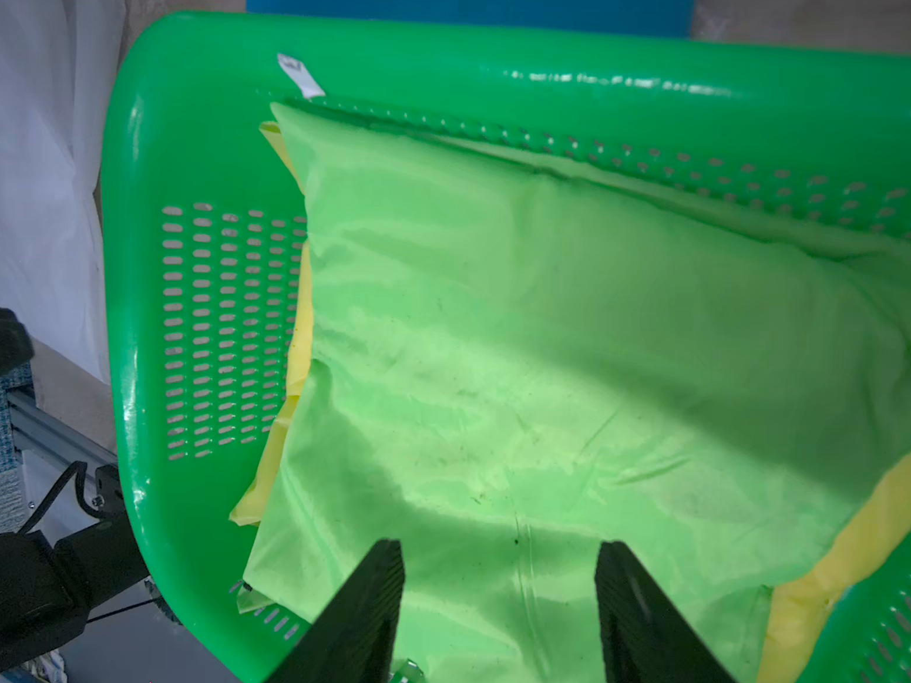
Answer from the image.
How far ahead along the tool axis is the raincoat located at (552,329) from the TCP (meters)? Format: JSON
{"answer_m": 0.064}
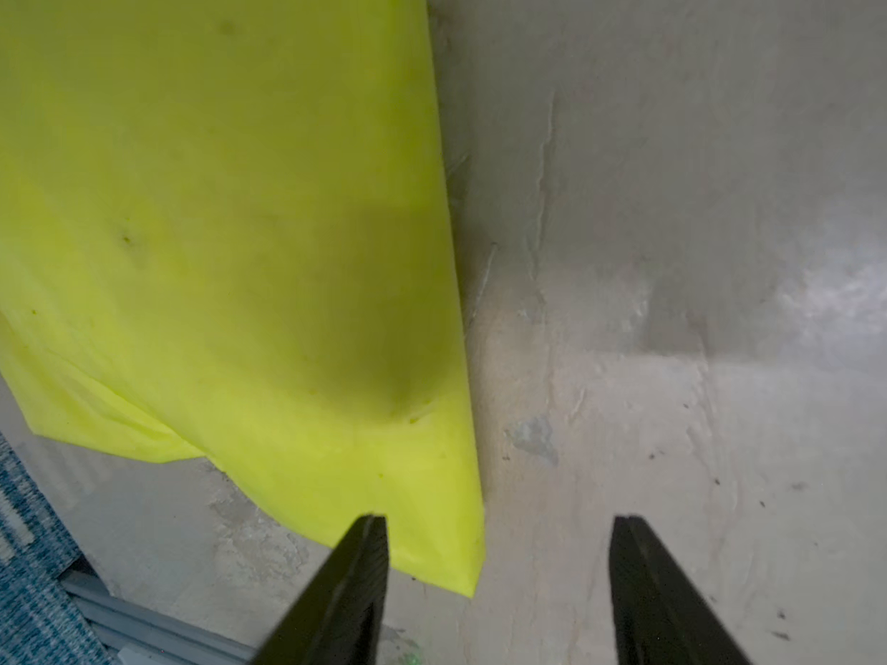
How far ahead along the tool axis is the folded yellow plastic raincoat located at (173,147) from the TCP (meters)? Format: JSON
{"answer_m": 0.040}
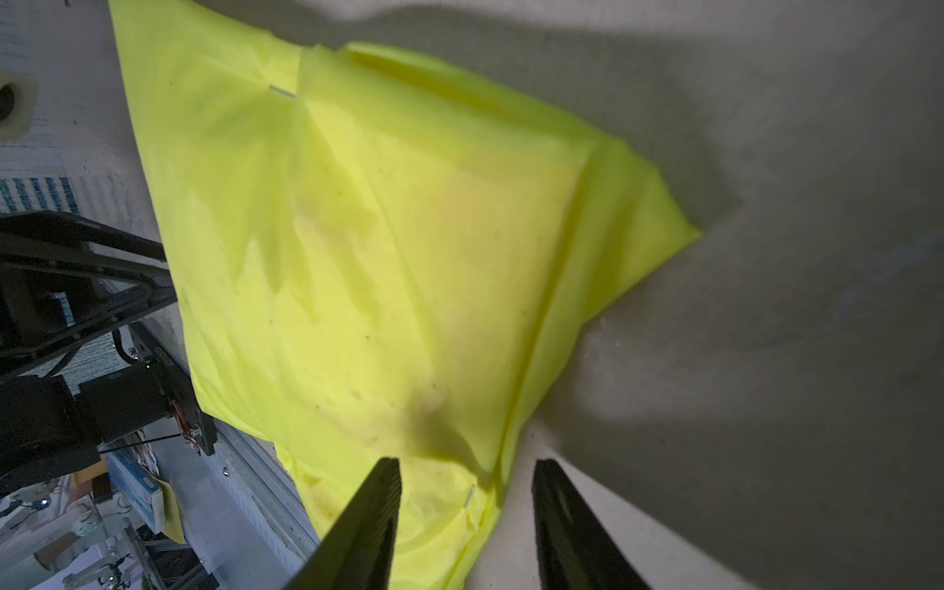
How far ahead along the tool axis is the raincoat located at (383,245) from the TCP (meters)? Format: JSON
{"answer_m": 0.019}
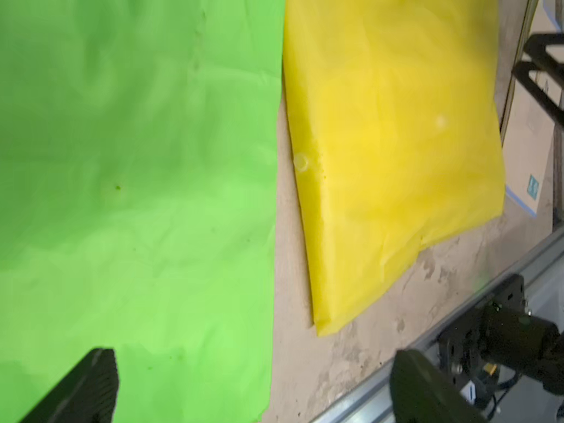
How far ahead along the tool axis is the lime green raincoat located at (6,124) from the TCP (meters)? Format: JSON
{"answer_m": 0.072}
